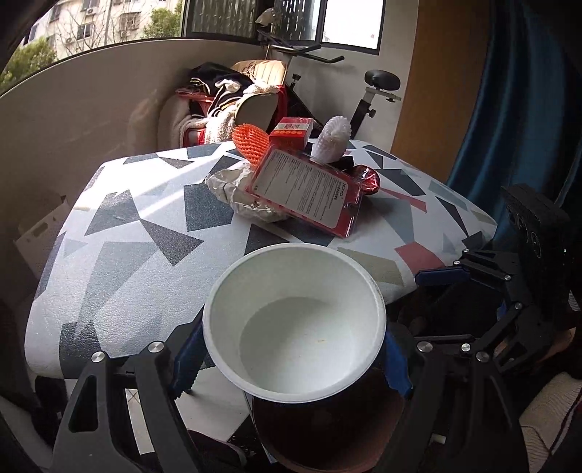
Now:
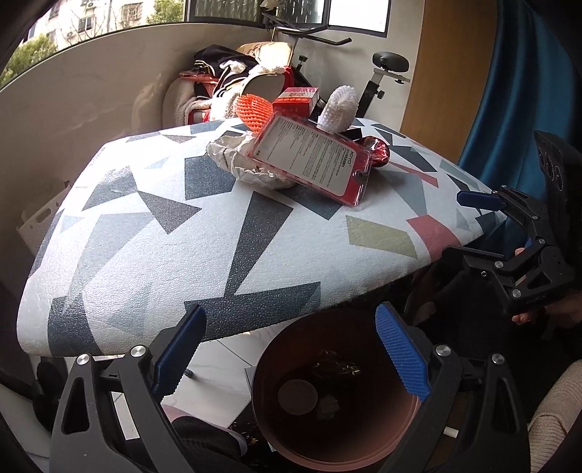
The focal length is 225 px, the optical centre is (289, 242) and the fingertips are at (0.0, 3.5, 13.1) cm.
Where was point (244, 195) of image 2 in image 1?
[243, 228]
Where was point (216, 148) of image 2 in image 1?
[216, 183]
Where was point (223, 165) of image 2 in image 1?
[223, 199]
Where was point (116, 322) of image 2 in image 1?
[130, 349]
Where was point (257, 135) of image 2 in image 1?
[254, 168]
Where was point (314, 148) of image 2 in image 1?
[308, 183]
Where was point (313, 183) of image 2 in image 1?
[307, 216]
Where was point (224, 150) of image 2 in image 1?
[224, 185]
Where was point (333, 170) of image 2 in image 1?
[326, 203]
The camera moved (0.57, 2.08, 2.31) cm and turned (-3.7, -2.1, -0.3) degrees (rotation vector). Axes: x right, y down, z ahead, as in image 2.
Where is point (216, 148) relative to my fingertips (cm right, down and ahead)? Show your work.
In image 1: (216, 183)
Lens distortion: too large to triangulate
Depth: about 25.7 cm
Right of the camera: about -9.2 cm
Down from the camera: about -11.9 cm
From the fingertips = (right, down, depth) - fingertips = (-9.2, -11.9, 25.7) - (0.0, 3.5, 13.1) = (-9.2, -15.4, 12.6) cm
Would closing now pinch that exact spot? no
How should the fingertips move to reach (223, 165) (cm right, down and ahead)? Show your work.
In image 1: (223, 199)
Lens distortion: too large to triangulate
Depth: about 27.2 cm
Right of the camera: about -8.6 cm
Down from the camera: about -9.9 cm
From the fingertips = (right, down, depth) - fingertips = (-8.6, -9.9, 27.2) - (0.0, 3.5, 13.1) = (-8.6, -13.4, 14.1) cm
Would closing now pinch that exact spot? no
